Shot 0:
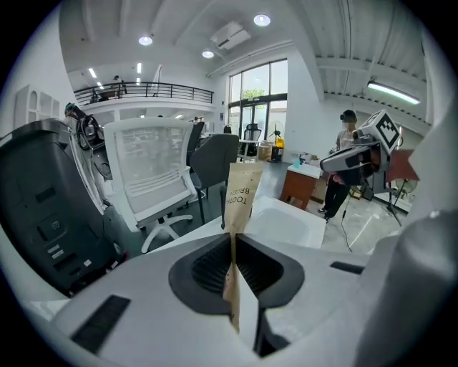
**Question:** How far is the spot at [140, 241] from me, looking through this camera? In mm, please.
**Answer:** 693 mm

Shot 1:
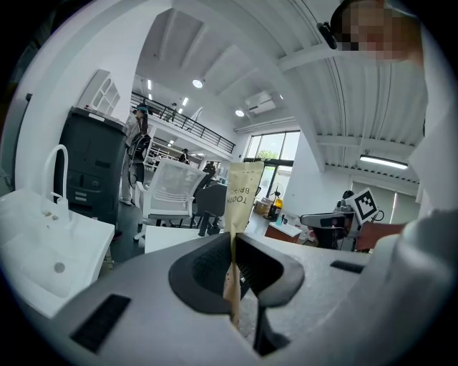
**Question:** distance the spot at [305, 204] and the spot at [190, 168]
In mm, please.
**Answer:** 4281 mm

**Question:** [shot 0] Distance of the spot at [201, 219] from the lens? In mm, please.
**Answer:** 1055 mm

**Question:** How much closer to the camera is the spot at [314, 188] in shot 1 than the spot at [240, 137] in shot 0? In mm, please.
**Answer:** 1795 mm

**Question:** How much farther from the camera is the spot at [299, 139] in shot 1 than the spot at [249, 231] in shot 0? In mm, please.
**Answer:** 3899 mm

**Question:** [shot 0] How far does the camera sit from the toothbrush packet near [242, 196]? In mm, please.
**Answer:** 121 mm

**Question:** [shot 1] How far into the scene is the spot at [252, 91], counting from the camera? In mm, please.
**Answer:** 4260 mm

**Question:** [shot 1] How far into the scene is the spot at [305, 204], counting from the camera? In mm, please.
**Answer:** 3573 mm

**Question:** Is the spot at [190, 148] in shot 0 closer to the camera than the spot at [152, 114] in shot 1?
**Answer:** yes

